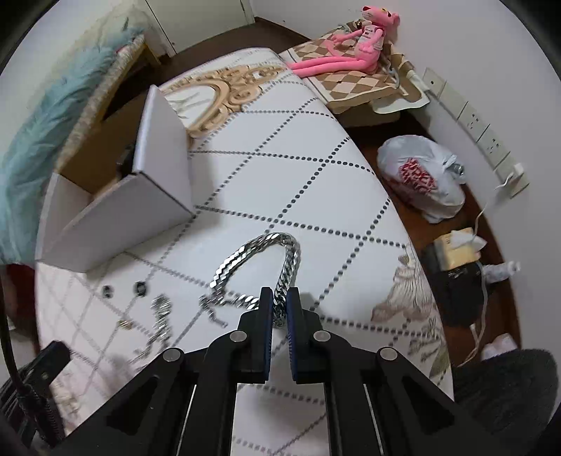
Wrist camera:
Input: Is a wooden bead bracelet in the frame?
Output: Nope.
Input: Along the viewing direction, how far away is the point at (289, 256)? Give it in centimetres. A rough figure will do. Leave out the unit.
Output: 14
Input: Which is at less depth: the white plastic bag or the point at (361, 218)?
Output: point at (361, 218)
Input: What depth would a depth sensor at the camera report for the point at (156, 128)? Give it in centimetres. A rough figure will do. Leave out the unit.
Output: 13
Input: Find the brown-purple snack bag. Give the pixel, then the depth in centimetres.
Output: Not in view.
